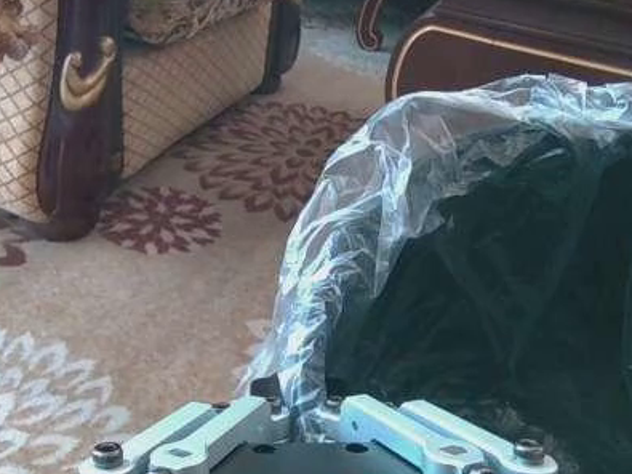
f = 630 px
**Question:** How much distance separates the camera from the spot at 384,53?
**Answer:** about 215 cm

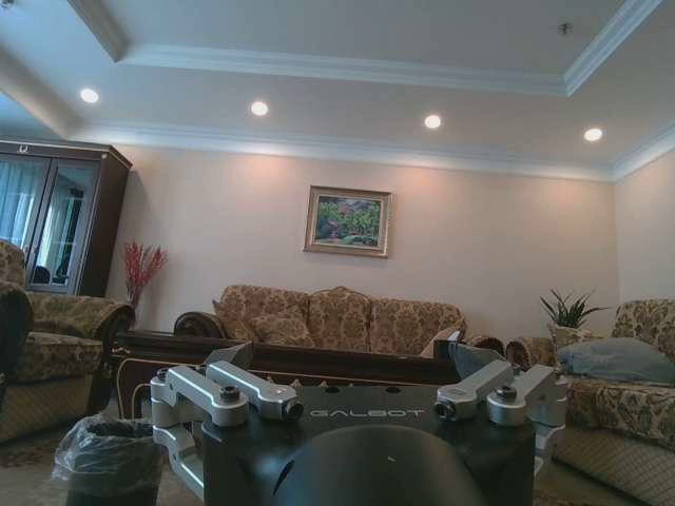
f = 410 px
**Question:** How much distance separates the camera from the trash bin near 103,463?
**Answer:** about 100 cm

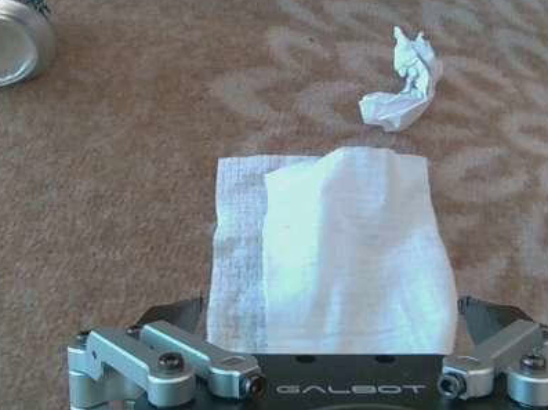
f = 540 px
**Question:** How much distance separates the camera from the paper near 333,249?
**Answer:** about 24 cm

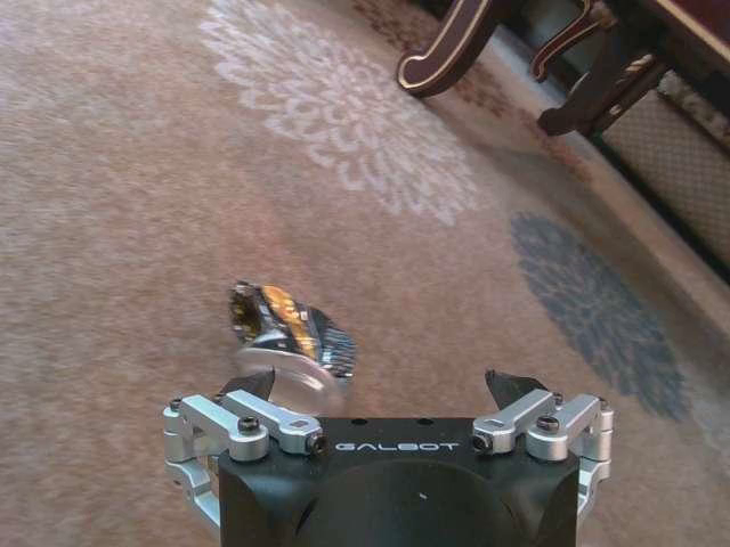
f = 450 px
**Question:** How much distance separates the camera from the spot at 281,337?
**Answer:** about 23 cm

